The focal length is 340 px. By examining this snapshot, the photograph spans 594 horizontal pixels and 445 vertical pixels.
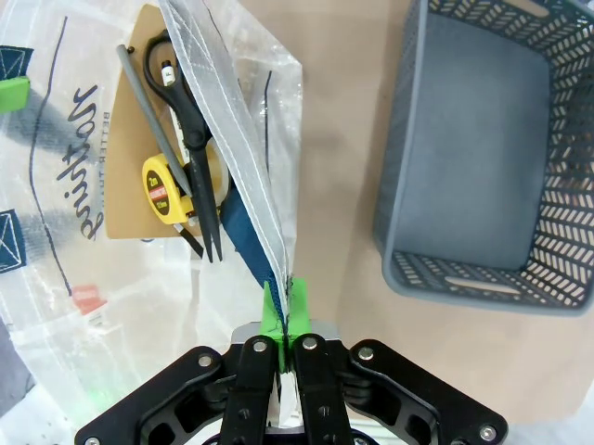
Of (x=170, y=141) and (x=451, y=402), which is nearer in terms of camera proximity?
(x=451, y=402)

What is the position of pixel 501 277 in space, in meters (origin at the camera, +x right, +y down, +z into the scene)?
(0.243, 0.059, 0.350)

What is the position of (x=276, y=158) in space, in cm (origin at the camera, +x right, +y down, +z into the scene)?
(-2.1, -6.8, 32.4)

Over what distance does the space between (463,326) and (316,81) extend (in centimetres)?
34.4

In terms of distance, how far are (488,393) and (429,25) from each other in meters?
0.501

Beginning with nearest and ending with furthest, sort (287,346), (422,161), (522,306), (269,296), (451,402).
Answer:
(451,402), (287,346), (269,296), (522,306), (422,161)

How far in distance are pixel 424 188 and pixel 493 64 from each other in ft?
0.603

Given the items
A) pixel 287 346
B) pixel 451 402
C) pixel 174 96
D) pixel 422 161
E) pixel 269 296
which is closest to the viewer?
pixel 451 402

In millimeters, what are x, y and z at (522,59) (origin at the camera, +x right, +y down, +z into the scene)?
(286, -214, 322)

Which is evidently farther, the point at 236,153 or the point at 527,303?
the point at 527,303

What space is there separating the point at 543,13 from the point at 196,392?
455 millimetres

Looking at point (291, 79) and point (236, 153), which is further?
point (291, 79)

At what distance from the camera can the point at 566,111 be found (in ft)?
1.007

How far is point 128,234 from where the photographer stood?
256mm

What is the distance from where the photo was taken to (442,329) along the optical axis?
382mm

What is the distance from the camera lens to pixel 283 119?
1.050ft

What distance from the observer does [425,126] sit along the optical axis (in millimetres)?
344

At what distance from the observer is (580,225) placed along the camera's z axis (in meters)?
0.287

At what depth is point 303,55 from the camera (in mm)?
339

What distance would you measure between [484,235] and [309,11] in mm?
332

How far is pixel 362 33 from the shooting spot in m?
0.331

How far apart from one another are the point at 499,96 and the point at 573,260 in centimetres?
21.1

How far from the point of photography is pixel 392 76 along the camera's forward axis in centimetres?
33.8
